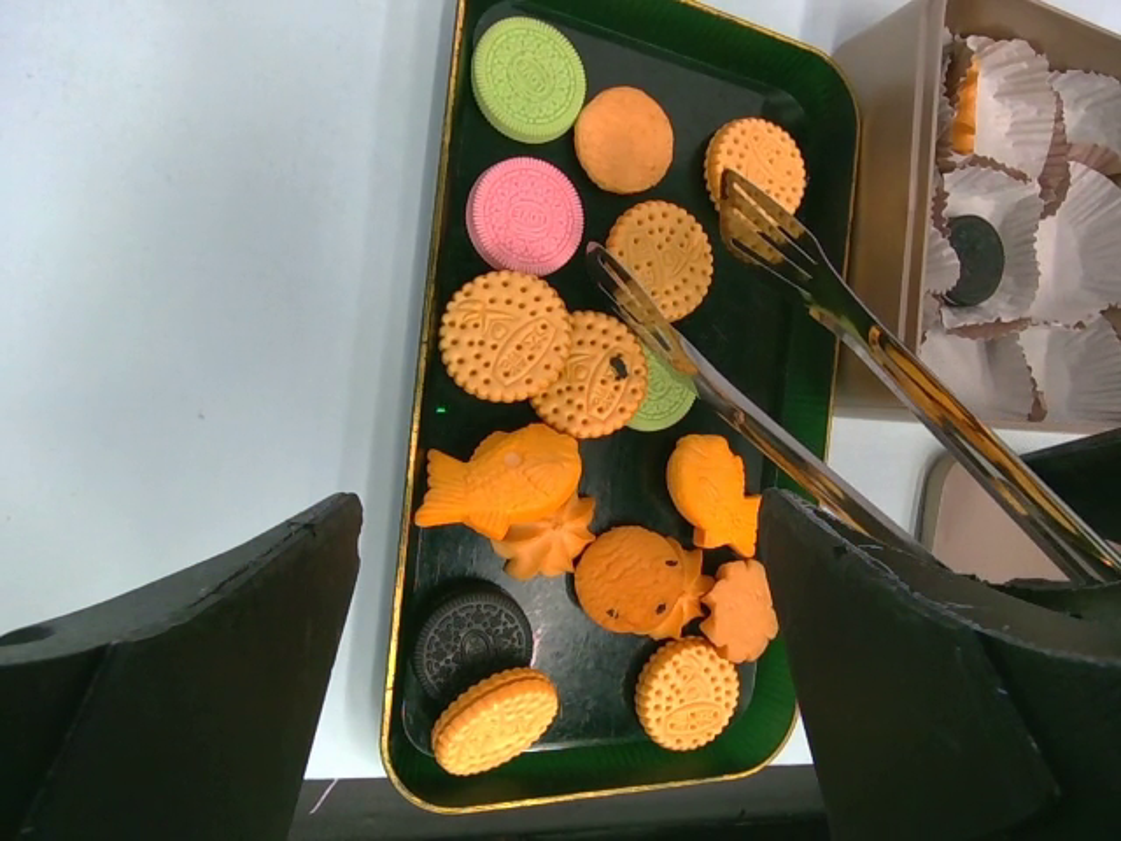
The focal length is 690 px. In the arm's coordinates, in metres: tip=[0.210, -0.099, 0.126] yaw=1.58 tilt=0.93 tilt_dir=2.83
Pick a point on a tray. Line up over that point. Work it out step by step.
Tray: at (622, 482)
Where the gripper would land: (451, 470)
Error right in the image ≈ 0.075 m
Error up in the image ≈ -0.009 m
Image right, in the arm's axes = (cos(yaw), sin(yaw)) = (cos(1.58), sin(1.58)) = (-0.009, 1.000)
Image up, in the arm's axes = (-sin(yaw), cos(yaw)) = (-1.000, -0.009)
Move = error right × image right + error up × image up = 0.075 × (-0.009, 1.000) + (-0.009) × (-1.000, -0.009) = (0.008, 0.075) m
Goal = tip + move = (0.210, -0.099) + (0.008, 0.075) = (0.218, -0.024) m
Distance to move = √(0.008² + 0.075²) = 0.075 m
Lined up already (within 0.02 m)? 0.075 ≥ 0.02, so no
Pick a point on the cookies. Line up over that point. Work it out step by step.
Cookies: at (596, 377)
Where the gripper would land: (451, 470)
Error right in the image ≈ 0.054 m
Error up in the image ≈ 0.034 m
Image right, in the arm's axes = (cos(yaw), sin(yaw)) = (cos(1.58), sin(1.58)) = (-0.009, 1.000)
Image up, in the arm's axes = (-sin(yaw), cos(yaw)) = (-1.000, -0.009)
Move = error right × image right + error up × image up = 0.054 × (-0.009, 1.000) + 0.034 × (-1.000, -0.009) = (-0.034, 0.054) m
Goal = tip + move = (0.210, -0.099) + (-0.034, 0.054) = (0.176, -0.045) m
Distance to move = √((-0.034)² + 0.054²) = 0.064 m
Lined up already (within 0.02 m)? 0.064 ≥ 0.02, so no
